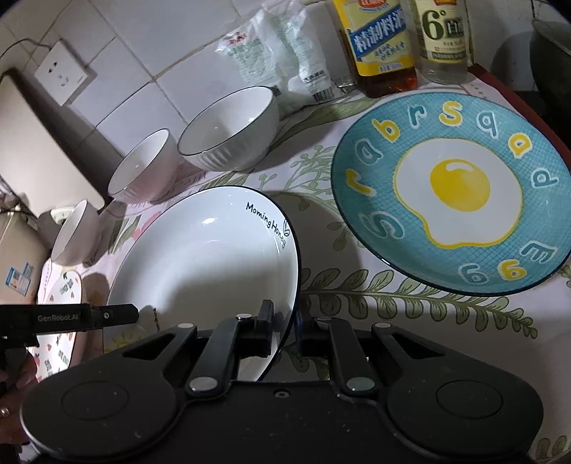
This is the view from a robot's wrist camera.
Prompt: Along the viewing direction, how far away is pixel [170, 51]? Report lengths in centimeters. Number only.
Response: 26.1

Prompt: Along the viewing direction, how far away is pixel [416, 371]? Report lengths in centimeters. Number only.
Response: 5.8

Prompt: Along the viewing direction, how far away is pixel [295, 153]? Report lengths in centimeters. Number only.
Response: 26.8

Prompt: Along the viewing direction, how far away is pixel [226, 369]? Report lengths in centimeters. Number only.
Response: 6.3

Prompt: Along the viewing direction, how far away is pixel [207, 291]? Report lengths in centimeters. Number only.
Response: 20.1

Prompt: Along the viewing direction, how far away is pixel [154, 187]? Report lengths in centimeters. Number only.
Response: 30.3

